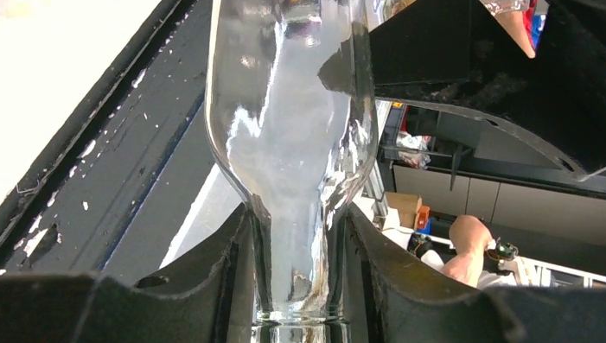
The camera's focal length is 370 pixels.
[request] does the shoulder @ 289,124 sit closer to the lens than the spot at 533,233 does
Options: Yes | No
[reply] Yes
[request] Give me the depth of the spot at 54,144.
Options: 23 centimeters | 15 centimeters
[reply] 23 centimeters
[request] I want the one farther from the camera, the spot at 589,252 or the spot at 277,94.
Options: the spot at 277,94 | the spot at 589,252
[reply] the spot at 589,252
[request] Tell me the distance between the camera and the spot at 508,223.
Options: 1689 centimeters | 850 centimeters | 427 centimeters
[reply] 427 centimeters
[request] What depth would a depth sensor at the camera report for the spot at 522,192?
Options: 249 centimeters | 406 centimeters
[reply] 406 centimeters
